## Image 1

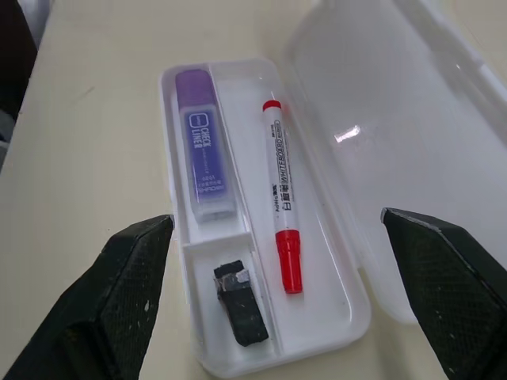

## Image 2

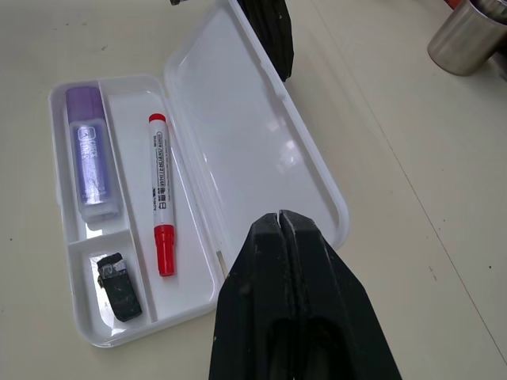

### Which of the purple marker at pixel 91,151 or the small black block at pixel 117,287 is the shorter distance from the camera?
The small black block

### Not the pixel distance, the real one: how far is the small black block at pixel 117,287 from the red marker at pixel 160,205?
5.9 cm

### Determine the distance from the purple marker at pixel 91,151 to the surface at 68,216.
4.8 cm

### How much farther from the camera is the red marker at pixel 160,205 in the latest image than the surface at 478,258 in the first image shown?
15.1 cm

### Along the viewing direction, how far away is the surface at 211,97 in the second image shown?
23.4 cm

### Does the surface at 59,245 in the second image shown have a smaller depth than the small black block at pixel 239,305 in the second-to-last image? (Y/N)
N

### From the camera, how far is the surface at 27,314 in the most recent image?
18.1 cm

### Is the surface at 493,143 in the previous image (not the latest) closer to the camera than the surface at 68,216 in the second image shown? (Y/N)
Y

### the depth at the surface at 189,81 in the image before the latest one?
22.2 cm

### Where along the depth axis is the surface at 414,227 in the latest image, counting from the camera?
27.6 cm

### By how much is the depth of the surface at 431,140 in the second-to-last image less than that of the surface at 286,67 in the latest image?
9.5 cm

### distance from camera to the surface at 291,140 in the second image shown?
18.0 cm

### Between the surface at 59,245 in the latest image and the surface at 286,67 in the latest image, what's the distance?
20.6 cm

